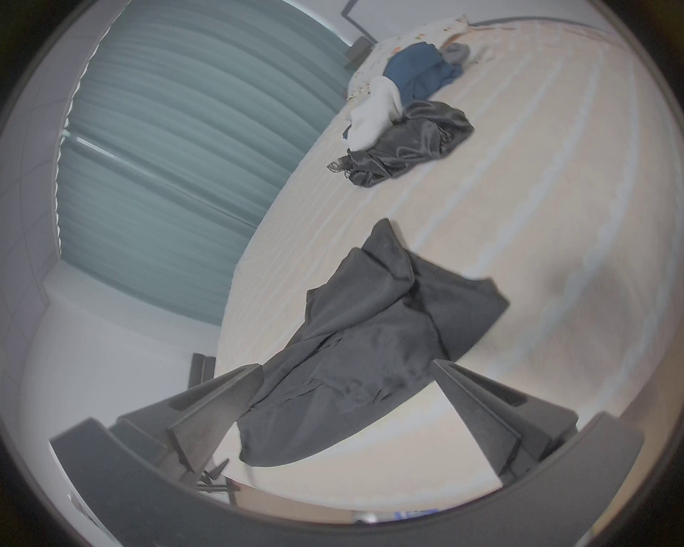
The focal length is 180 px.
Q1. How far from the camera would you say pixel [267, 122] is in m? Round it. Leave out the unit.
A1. 1.08

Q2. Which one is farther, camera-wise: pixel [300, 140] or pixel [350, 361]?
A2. pixel [300, 140]

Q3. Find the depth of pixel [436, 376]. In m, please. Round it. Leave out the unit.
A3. 0.08

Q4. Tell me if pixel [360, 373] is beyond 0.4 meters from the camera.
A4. No.

